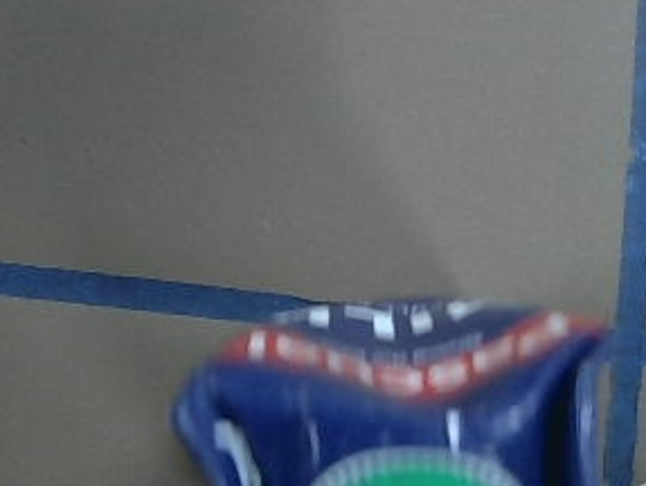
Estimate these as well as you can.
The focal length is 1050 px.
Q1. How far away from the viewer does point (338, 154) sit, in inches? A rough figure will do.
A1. 13 inches

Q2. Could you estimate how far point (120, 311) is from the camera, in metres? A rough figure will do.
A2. 0.32 metres

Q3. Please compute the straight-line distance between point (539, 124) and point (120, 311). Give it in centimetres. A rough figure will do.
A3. 14 centimetres

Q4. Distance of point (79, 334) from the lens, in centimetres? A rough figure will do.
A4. 32 centimetres

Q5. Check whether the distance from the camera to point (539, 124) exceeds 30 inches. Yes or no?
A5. No

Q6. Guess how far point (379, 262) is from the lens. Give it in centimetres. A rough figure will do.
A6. 32 centimetres

